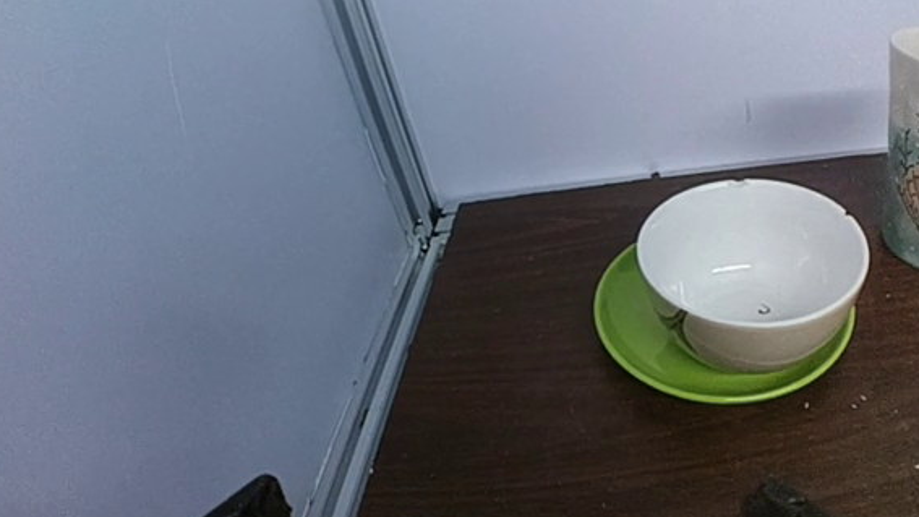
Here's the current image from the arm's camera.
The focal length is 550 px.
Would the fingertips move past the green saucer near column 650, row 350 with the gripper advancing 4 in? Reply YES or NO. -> NO
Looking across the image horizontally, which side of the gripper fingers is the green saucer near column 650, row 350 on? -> right
